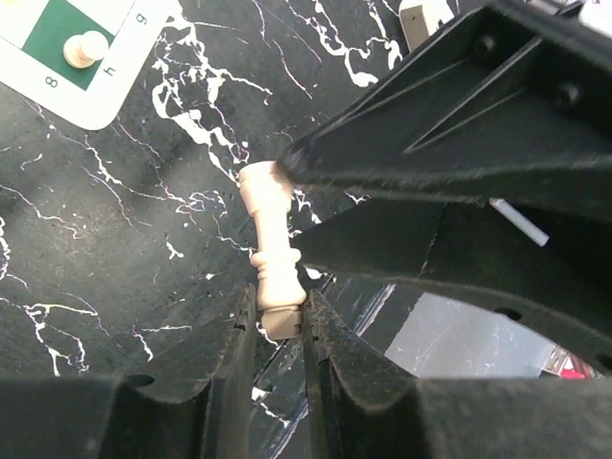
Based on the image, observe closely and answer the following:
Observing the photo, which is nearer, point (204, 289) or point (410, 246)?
point (410, 246)

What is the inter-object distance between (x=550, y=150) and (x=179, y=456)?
11.6 cm

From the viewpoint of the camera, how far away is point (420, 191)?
0.126 m

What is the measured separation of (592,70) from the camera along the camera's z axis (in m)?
0.120

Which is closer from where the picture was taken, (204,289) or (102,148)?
(102,148)

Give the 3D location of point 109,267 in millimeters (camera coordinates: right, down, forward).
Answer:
(-123, 24, 282)

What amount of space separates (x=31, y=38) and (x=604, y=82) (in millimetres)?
256

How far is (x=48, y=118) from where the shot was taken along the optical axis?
247 millimetres

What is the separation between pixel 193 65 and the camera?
29.7 centimetres

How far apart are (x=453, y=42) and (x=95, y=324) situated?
0.254 metres

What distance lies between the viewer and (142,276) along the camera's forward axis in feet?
0.973

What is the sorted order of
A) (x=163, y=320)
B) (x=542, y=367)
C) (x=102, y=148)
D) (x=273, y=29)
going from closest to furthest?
1. (x=102, y=148)
2. (x=163, y=320)
3. (x=273, y=29)
4. (x=542, y=367)

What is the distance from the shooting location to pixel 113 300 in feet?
0.941

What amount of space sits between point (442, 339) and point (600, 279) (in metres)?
0.408

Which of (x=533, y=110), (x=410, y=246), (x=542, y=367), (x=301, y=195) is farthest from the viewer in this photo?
(x=542, y=367)

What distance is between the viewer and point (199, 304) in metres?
0.328

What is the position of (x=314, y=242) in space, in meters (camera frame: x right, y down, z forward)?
(0.003, 0.005, 0.171)

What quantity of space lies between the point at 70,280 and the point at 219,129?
0.137 m

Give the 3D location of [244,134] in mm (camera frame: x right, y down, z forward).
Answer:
(-45, -68, 330)

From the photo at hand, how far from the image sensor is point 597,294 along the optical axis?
0.506 ft

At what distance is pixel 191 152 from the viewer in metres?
0.306

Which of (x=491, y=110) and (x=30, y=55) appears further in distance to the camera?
(x=30, y=55)

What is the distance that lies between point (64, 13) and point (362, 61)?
0.767 ft
